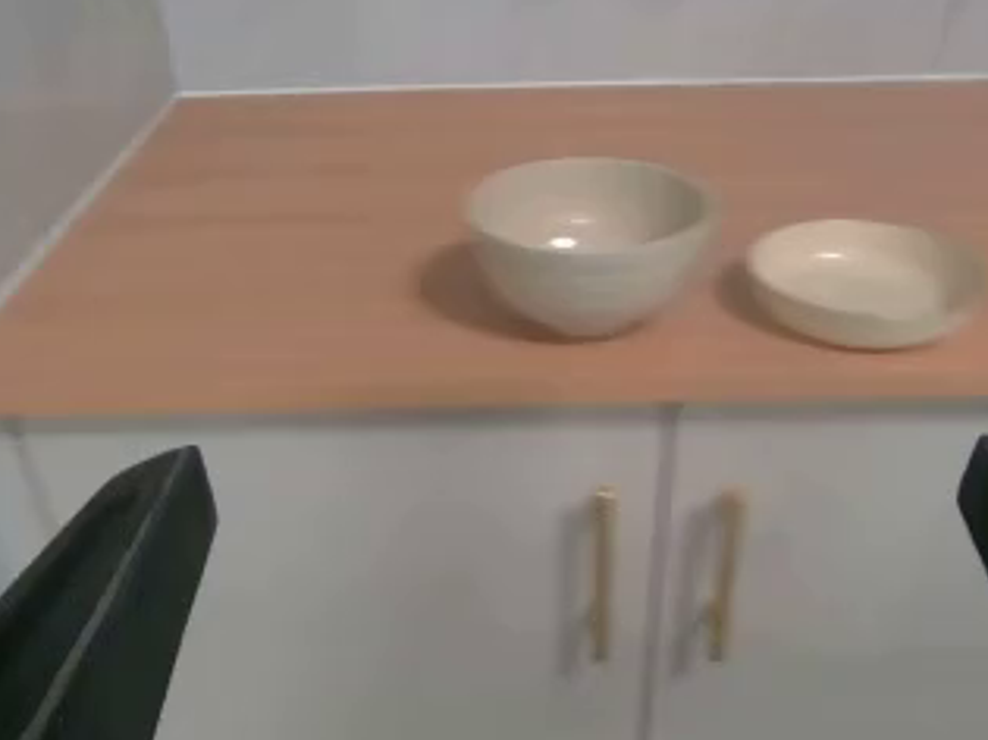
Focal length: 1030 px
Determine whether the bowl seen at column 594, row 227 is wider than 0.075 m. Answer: yep
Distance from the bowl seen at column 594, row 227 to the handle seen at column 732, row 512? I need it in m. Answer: around 0.193 m
